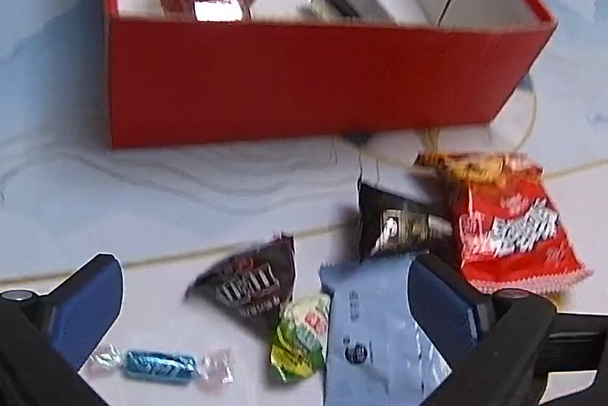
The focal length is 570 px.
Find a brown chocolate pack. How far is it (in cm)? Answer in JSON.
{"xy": [250, 283], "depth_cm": 27.2}
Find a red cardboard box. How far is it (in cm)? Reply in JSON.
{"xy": [326, 78], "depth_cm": 32.0}
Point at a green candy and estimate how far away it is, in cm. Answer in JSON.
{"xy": [300, 337], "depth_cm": 26.9}
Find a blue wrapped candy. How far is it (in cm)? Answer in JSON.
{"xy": [159, 367], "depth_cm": 25.4}
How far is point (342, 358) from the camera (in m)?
0.271
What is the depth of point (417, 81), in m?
0.341
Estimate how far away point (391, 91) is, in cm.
34.4
